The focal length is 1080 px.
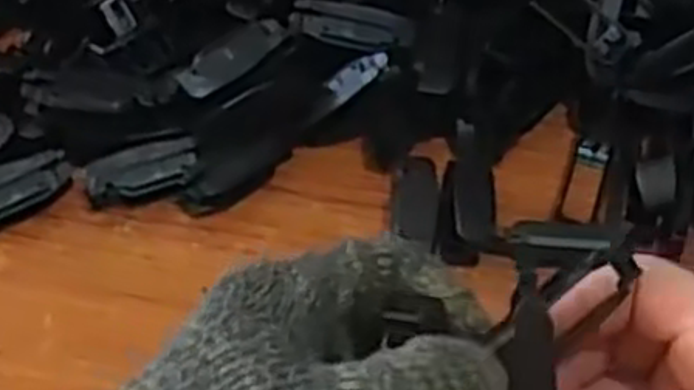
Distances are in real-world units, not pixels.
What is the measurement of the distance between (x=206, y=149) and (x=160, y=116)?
0.079 ft

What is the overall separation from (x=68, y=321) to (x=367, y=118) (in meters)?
0.137

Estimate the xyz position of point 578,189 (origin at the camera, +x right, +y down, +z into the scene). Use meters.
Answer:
(0.095, -0.002, 0.438)

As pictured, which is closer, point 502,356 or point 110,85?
point 502,356

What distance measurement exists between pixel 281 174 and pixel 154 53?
6.9cm

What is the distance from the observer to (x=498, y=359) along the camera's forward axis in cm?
29.3

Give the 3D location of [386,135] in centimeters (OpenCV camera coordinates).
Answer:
(1.6, -2.4, 43.4)

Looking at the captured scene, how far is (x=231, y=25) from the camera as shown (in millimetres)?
439

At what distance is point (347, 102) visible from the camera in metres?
0.427

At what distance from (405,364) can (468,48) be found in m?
0.191

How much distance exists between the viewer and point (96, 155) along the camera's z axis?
42.2 centimetres

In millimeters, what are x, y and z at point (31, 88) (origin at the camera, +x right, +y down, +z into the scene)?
(-117, -40, 410)

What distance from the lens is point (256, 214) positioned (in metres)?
0.426

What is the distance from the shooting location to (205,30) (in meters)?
0.438

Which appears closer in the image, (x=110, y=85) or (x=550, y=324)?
(x=550, y=324)

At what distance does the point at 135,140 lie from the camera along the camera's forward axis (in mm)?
425

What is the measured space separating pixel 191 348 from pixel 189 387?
1.4 centimetres

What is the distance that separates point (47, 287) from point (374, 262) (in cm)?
14.5

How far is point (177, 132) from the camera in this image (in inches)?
16.74

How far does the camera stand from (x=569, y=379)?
327 mm
